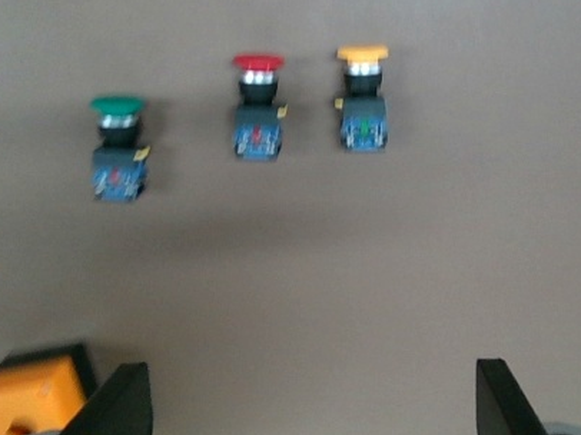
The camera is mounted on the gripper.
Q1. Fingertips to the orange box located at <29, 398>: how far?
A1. About 0.378 m straight-line.

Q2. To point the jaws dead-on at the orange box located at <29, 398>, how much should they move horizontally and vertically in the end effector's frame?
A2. You'd move 0.238 m left and 0.151 m down.

